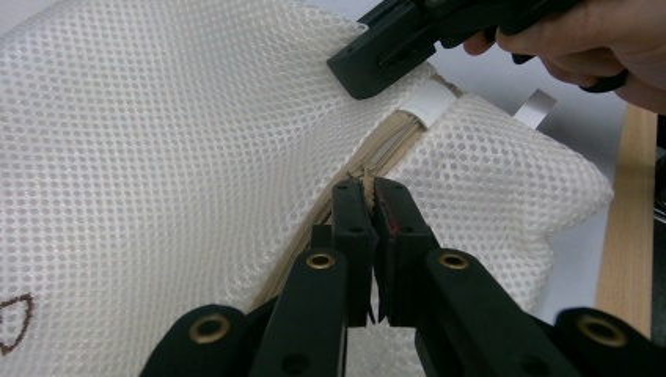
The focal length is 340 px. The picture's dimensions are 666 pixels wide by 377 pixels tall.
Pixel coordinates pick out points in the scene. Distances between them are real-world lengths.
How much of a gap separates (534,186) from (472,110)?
0.132ft

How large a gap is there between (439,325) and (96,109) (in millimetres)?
187

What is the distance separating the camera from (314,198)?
0.13 metres

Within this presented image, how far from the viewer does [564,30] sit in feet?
0.44

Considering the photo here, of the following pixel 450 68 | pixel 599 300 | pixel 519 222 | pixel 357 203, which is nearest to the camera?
pixel 357 203

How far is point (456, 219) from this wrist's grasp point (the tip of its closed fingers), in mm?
40

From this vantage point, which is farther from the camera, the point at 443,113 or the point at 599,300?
the point at 599,300

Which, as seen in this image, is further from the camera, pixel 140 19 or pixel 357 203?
pixel 140 19

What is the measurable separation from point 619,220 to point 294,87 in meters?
0.23

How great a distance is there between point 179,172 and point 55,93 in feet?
0.22

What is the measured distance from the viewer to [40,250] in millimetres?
157

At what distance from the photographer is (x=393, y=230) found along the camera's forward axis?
0.258 ft

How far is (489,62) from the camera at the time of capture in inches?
10.88

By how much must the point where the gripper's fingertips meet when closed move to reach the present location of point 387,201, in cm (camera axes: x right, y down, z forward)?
(0.5, -0.4, -2.2)

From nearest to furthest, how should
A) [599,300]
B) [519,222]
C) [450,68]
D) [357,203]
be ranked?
[357,203] → [519,222] → [599,300] → [450,68]

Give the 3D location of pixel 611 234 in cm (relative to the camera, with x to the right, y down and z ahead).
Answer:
(17.8, 2.9, 21.6)

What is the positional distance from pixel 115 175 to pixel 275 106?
8.9cm

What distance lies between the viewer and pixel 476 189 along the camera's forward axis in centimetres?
13.6

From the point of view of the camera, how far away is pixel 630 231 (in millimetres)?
219

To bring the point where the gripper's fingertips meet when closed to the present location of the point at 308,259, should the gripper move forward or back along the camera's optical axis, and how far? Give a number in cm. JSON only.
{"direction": "back", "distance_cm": 4.2}

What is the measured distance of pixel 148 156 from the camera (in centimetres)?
17.6

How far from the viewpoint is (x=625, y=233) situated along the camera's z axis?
0.716ft

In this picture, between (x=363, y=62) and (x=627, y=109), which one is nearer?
(x=363, y=62)

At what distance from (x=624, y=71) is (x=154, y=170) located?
0.777 feet

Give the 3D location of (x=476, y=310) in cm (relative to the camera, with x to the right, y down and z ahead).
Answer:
(2.4, 2.0, 5.6)

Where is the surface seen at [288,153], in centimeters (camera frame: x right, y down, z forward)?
(-2.3, -1.8, 17.1)

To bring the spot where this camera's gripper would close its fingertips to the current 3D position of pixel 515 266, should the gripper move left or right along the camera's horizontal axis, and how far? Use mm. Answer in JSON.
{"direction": "right", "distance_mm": 62}
